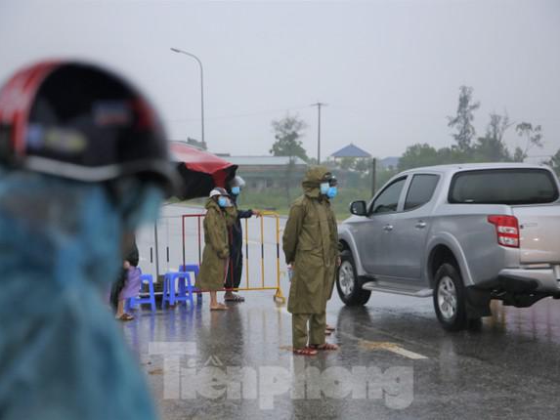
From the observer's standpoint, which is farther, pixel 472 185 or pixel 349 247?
pixel 349 247

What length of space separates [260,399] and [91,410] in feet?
17.0

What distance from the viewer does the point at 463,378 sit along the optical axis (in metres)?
6.88

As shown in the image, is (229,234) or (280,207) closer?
(229,234)

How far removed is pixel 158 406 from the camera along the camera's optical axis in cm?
608

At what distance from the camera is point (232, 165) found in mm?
11470

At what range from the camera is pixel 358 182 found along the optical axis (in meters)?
76.0

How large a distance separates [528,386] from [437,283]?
9.53ft

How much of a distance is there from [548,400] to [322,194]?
3148 mm

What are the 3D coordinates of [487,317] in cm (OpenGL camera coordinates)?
(258, -135, -1035)

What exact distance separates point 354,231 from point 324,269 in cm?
341

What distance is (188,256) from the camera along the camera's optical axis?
19.7m

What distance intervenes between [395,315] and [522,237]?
2.76 meters

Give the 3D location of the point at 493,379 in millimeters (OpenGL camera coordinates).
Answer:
(1759, -1400, -6851)

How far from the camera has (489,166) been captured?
9752mm

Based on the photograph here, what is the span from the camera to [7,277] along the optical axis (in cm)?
119

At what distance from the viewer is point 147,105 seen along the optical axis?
4.31ft

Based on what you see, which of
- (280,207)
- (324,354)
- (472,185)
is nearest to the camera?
(324,354)

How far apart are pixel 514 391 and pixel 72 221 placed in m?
5.82

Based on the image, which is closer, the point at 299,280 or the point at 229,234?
the point at 299,280

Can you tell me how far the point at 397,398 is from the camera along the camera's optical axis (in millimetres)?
6248

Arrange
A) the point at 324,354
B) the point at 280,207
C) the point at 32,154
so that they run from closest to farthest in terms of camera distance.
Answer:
the point at 32,154
the point at 324,354
the point at 280,207

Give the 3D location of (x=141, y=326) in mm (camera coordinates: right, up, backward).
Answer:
(-1648, -1387, -9863)
